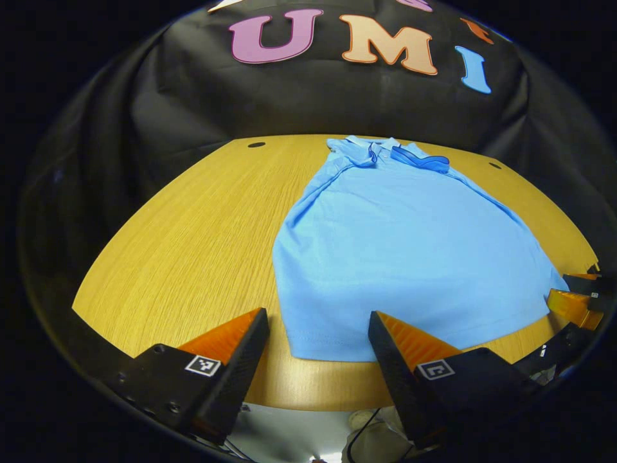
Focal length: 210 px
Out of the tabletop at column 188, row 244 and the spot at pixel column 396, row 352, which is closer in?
spot at pixel column 396, row 352
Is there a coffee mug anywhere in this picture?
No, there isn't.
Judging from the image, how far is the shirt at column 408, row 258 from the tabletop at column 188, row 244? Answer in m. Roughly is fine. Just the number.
0.24
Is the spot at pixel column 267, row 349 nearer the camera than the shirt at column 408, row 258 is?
yes
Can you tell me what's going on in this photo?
A wide-angle view shows a light blue piece of clothing spread on a wooden table, with gripper fingers in the foreground and colorful letters on a black covering behind.
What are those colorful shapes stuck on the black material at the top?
They are decorative letters, including a U and an M.
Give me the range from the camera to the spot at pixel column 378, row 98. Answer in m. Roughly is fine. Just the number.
0.51
